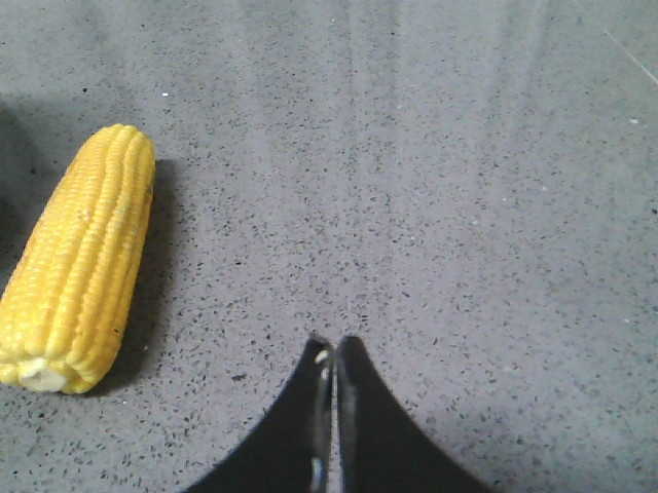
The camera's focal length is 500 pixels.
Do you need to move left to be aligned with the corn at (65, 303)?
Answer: yes
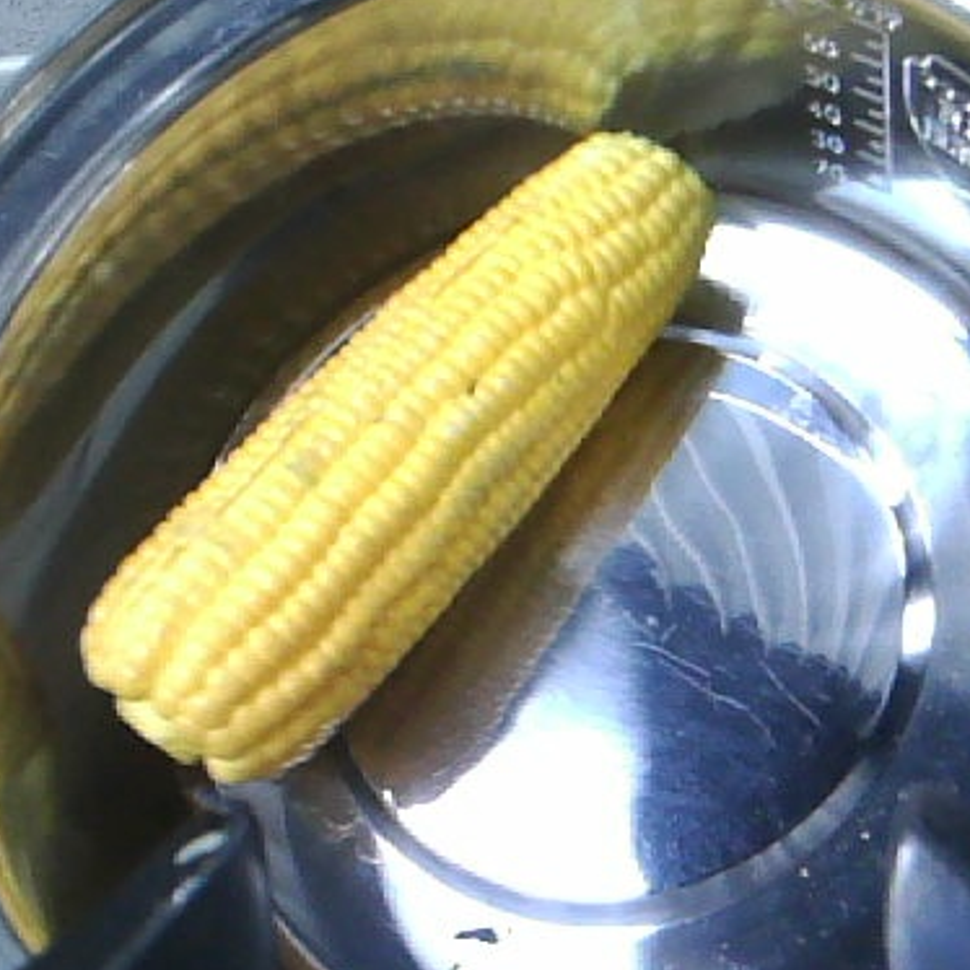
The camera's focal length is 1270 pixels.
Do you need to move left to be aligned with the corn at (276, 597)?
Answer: yes
